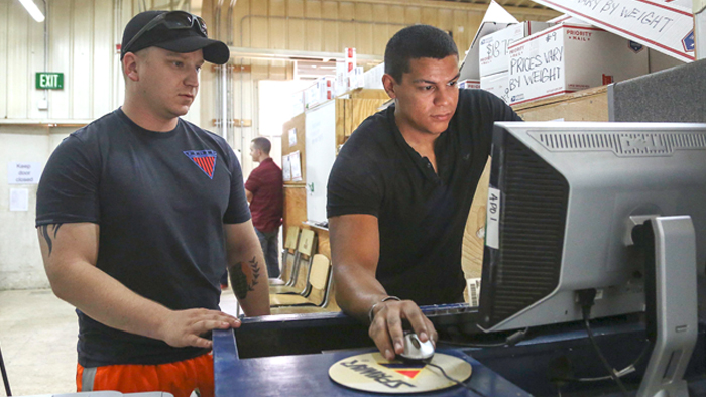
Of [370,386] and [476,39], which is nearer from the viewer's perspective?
[370,386]

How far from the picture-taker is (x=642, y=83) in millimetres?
1317

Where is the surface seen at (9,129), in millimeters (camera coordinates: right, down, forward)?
(-4254, -856, 6785)

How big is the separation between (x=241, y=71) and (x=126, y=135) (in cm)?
661

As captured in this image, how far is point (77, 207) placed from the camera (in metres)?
1.26

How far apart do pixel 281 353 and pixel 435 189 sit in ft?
1.99

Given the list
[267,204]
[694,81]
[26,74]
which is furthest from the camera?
[26,74]

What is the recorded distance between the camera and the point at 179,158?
1.46m

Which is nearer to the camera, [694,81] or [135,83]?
[694,81]

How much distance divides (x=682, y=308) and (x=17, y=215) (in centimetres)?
761

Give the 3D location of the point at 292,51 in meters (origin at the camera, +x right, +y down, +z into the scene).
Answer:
(-0.83, -2.03, 7.58)

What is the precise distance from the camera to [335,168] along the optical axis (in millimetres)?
1385

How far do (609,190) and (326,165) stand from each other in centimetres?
330

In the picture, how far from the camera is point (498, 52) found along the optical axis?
2275mm

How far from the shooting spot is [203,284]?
1.46m

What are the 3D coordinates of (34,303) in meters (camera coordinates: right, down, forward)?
(-3.47, 1.15, 5.98)

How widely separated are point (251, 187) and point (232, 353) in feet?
15.0

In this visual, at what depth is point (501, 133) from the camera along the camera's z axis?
74 centimetres

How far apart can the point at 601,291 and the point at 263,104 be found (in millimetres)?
7334

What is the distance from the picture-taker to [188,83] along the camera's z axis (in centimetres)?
146

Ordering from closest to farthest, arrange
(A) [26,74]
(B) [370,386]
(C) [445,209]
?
(B) [370,386] < (C) [445,209] < (A) [26,74]

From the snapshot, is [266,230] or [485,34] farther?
[266,230]

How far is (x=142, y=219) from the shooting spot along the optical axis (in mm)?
1351
